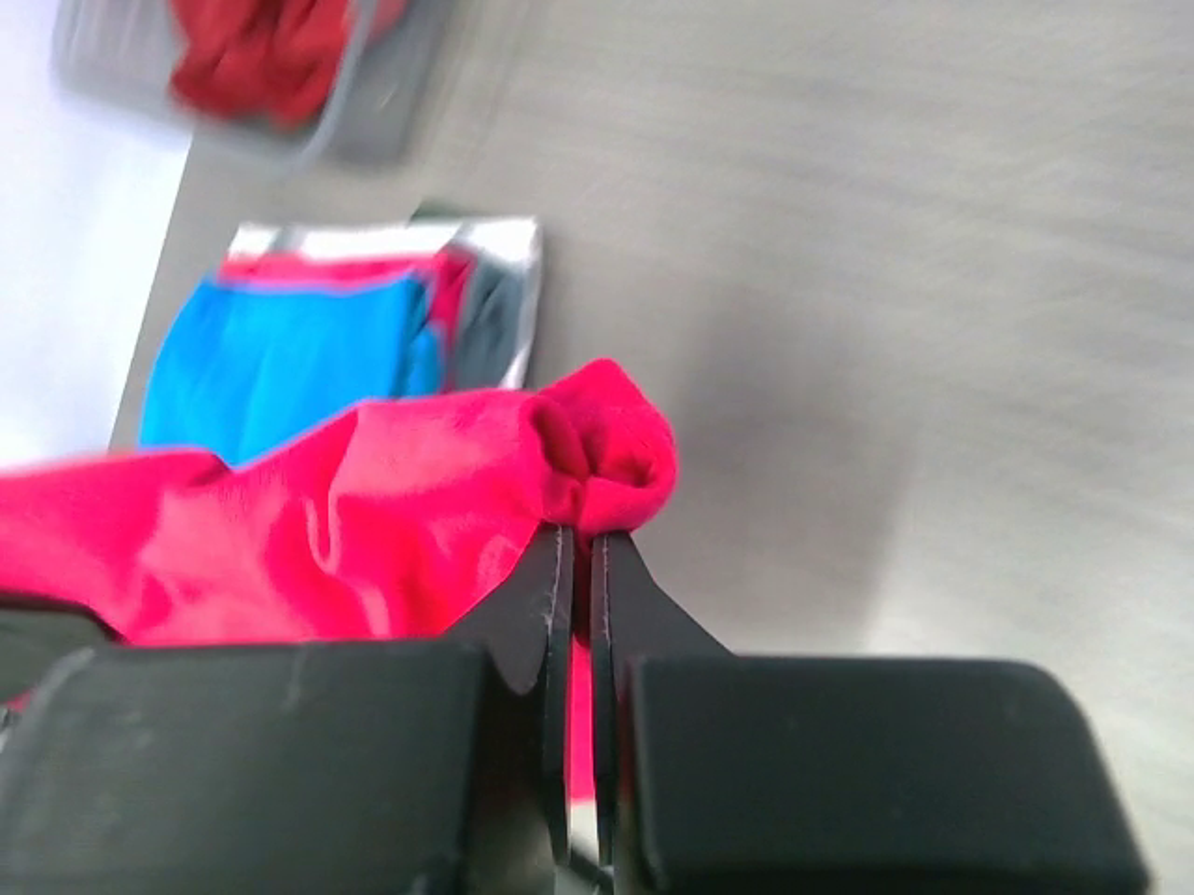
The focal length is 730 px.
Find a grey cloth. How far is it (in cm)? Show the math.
Location: (487, 330)
Edges: (460, 321), (517, 331)
Apparent size = √((517 − 460)² + (331 − 321)²) = 58 px
Real size ≈ 3.3 cm
Distance = focal length × real size ÷ apparent size = 730 × 3.3 ÷ 58 = 41.5 cm
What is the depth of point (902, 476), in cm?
34.5
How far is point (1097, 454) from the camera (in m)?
0.311
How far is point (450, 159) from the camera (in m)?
0.469
